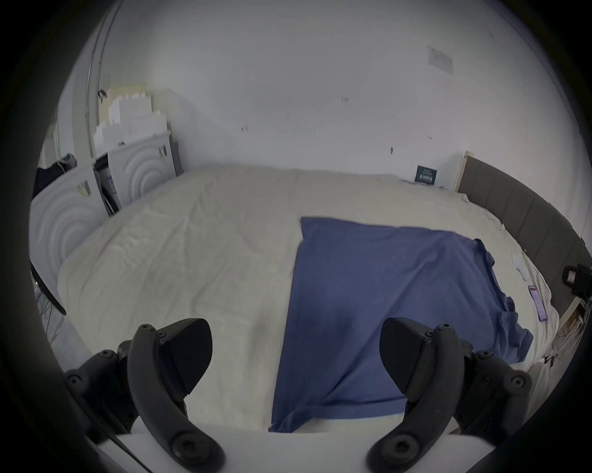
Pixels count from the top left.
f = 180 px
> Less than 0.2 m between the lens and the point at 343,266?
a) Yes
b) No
b
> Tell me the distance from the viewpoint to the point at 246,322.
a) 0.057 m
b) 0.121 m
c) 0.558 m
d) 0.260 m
d
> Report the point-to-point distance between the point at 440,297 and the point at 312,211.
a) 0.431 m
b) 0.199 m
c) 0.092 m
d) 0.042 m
a
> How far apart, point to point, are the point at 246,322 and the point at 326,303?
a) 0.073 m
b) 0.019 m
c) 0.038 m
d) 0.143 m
d
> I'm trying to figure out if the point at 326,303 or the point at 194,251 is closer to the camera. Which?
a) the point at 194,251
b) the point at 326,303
b
